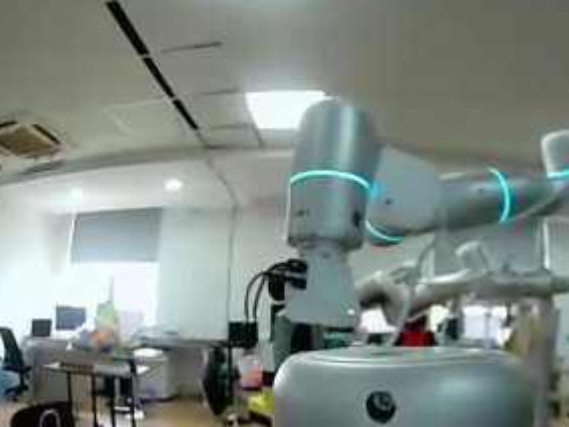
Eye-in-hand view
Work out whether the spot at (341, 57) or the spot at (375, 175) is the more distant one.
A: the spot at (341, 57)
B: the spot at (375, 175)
A
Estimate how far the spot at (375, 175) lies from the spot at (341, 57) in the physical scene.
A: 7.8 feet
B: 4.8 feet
A
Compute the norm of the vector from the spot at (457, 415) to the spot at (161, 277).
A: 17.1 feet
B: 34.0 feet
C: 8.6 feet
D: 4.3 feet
A
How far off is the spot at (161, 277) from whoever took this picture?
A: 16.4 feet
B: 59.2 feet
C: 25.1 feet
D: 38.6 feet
A
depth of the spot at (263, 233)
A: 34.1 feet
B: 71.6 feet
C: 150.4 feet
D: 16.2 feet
D
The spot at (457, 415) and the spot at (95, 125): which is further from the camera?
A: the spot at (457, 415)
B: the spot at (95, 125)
B
